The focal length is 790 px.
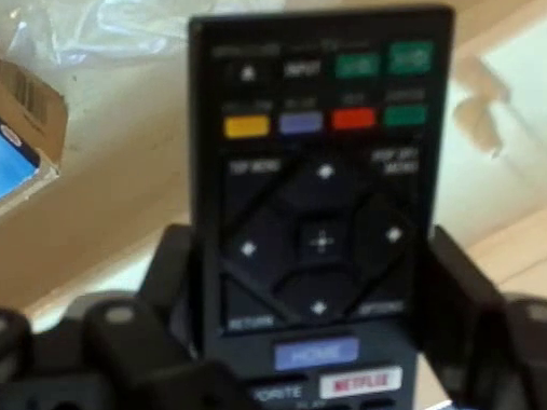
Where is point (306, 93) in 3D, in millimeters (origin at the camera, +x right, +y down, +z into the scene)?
(5, -19, 138)

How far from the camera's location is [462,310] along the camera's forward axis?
0.14 m

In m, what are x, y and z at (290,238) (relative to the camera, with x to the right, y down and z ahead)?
(0.003, 0.006, 0.146)

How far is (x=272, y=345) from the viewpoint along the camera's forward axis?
153 mm

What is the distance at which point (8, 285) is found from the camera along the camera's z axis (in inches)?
15.93

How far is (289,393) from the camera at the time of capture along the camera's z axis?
6.20 inches

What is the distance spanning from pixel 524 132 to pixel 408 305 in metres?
0.18

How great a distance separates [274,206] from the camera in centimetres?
14.4

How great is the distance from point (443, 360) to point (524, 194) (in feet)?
0.65

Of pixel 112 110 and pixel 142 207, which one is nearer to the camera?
pixel 112 110

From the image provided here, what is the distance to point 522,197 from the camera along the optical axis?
13.24 inches

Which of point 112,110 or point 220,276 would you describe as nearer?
point 220,276

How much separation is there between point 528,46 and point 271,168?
180 millimetres

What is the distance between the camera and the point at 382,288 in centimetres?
15.5

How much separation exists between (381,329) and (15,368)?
0.07m

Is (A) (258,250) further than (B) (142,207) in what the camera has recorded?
No

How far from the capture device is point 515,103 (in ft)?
1.00

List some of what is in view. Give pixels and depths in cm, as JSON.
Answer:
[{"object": "remote", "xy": [323, 175], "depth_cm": 14.4}]
